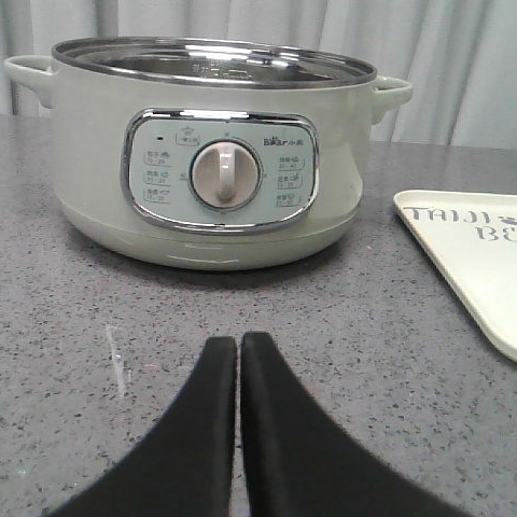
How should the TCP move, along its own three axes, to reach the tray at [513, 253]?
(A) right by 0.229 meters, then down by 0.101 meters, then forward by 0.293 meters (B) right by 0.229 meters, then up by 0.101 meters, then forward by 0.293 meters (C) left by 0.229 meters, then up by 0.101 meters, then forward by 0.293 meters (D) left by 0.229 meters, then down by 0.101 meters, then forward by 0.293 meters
(A)
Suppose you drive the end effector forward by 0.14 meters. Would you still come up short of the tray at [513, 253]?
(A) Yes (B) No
(A)
